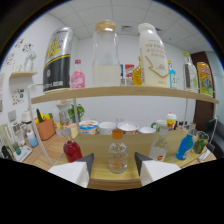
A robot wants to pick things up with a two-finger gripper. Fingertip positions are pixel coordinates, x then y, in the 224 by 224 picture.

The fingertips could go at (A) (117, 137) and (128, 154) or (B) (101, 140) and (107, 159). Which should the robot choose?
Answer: A

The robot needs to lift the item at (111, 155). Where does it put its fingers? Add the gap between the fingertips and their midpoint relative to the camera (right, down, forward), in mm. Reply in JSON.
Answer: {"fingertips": [[105, 148], [129, 145]], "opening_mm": 42, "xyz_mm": [10, 60, 145]}

